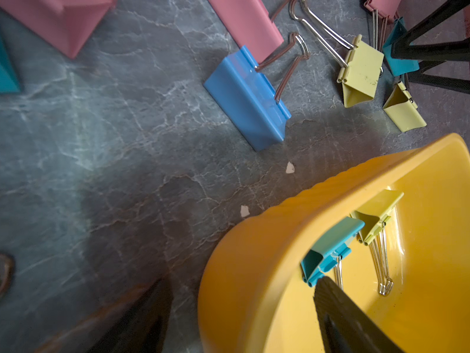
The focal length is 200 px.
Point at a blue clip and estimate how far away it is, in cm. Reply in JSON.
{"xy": [330, 248], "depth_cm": 12.8}
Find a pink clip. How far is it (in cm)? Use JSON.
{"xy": [244, 15], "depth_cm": 11.9}
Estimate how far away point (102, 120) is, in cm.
9.0
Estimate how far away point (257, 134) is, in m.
0.120
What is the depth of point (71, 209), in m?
0.082
